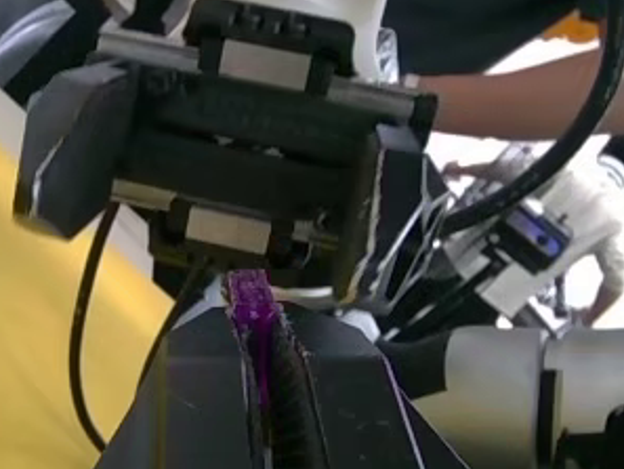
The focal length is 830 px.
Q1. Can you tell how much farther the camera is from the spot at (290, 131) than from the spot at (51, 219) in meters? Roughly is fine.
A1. I'd say 0.04 meters.

